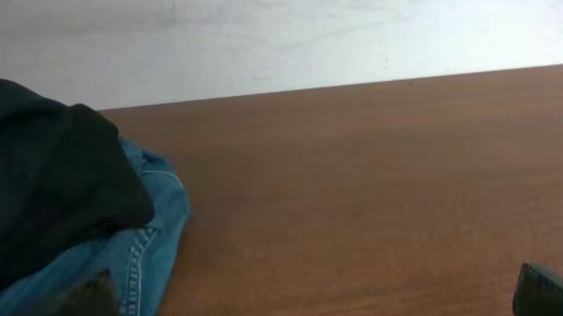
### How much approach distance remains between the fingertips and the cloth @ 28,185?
Around 0.119 m.

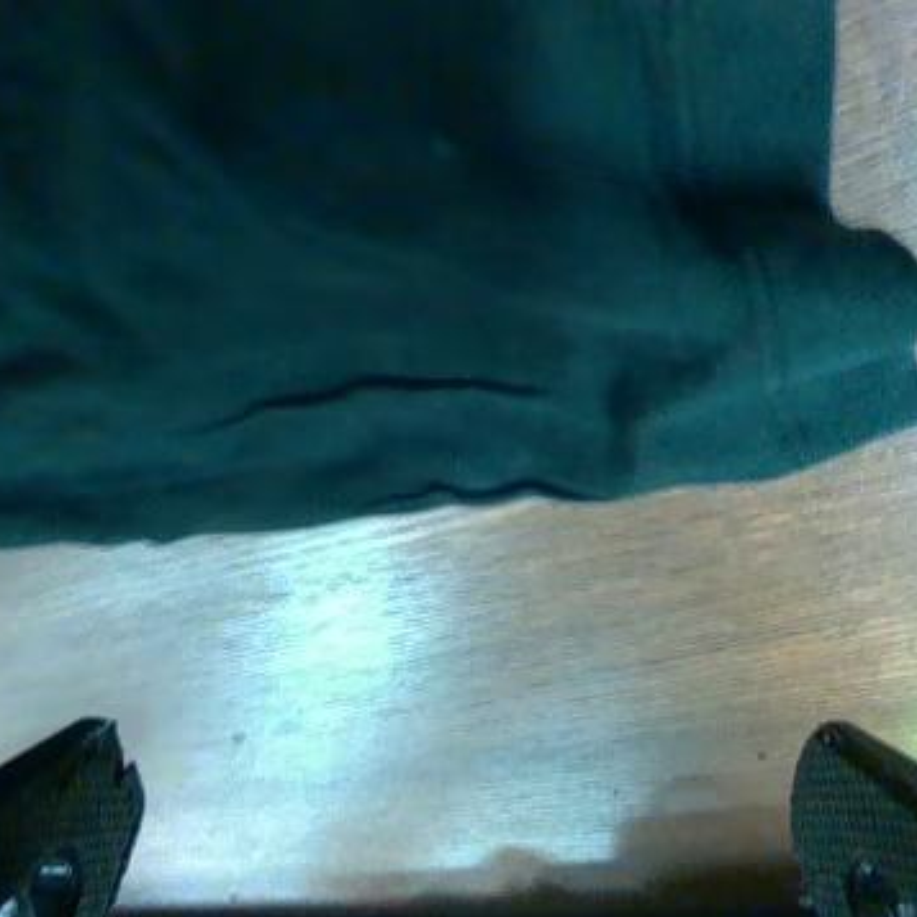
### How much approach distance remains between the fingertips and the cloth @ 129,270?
Around 0.101 m.

